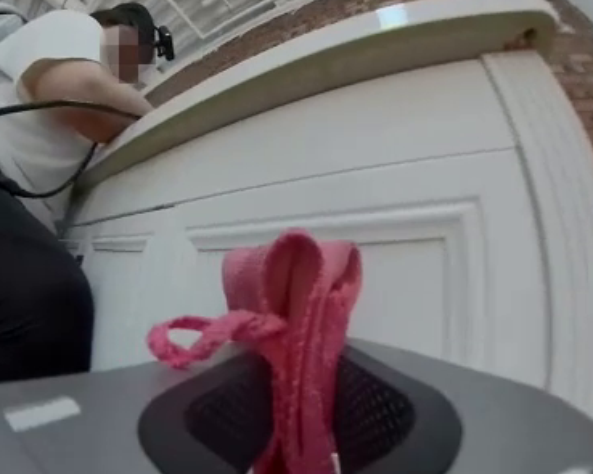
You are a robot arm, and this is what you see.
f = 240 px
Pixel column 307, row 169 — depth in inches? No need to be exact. 7
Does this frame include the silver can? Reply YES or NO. NO.
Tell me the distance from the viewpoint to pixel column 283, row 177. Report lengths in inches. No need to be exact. 7
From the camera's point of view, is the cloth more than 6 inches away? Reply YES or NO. NO.
